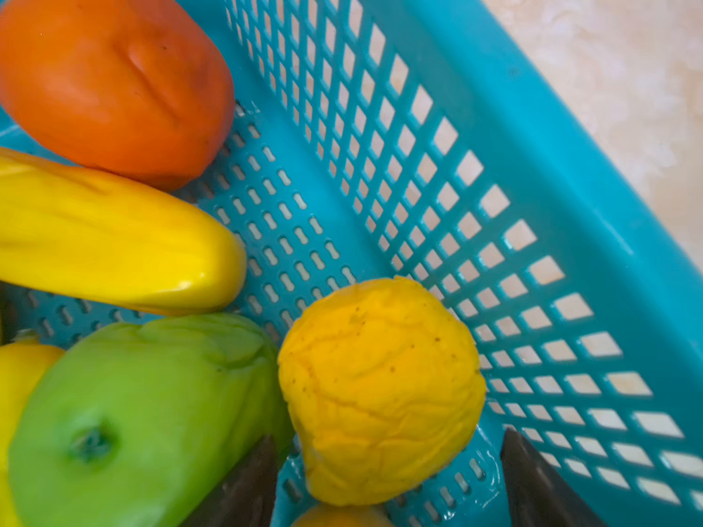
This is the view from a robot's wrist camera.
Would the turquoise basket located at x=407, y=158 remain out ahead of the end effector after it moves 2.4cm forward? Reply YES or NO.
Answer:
YES
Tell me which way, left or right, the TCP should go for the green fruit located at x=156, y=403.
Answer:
left
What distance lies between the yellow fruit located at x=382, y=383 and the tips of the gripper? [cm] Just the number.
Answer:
2.7
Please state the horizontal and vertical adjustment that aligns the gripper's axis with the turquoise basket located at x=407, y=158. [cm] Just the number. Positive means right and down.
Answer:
(0.6, -7.3)
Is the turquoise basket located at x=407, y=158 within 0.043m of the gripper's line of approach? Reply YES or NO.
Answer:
NO
